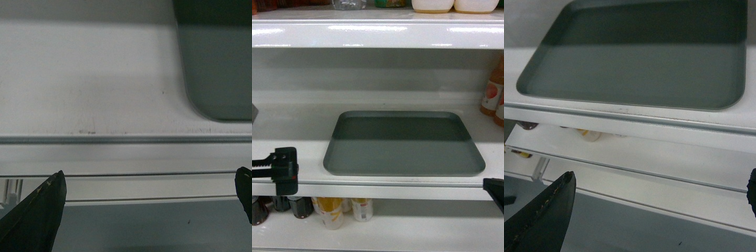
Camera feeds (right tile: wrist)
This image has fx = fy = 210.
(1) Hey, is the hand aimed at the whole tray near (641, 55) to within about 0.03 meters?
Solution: Yes
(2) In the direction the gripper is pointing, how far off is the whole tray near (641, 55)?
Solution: 10.9 inches
